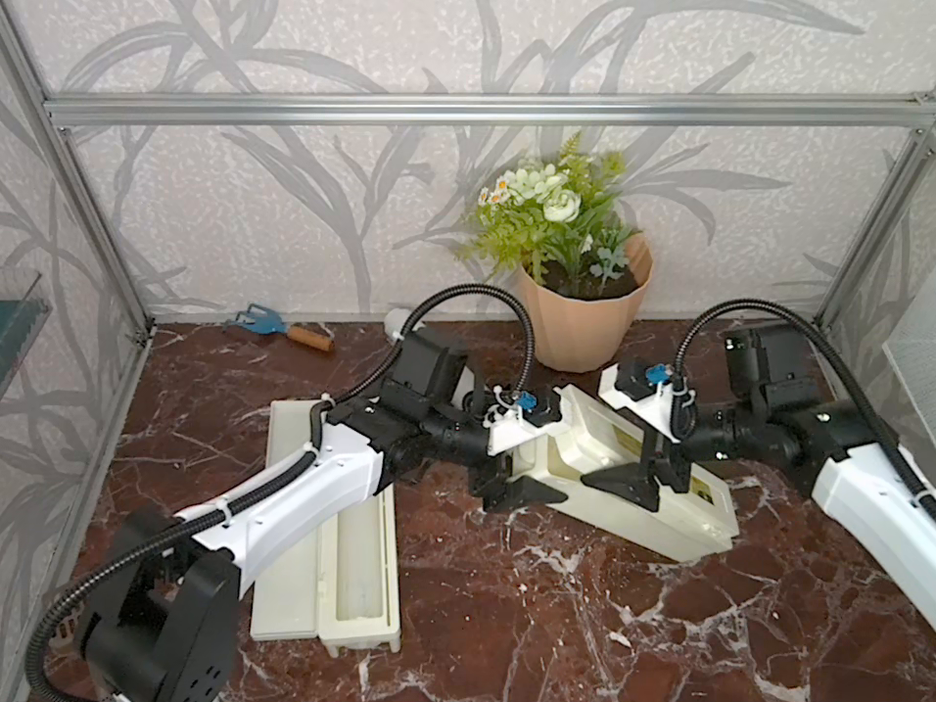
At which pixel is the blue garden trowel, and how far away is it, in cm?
(254, 318), 124.4 cm
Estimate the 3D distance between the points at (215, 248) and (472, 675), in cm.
75.6
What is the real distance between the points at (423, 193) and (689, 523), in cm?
60.4
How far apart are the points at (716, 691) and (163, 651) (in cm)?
65.4
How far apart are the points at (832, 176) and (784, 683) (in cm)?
71.6
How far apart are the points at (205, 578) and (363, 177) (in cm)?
74.6
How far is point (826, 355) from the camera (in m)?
0.604
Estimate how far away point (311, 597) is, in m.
0.840
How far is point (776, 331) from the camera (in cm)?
62.8
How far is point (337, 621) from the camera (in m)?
0.821
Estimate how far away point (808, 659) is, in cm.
87.1
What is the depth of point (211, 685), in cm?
49.5
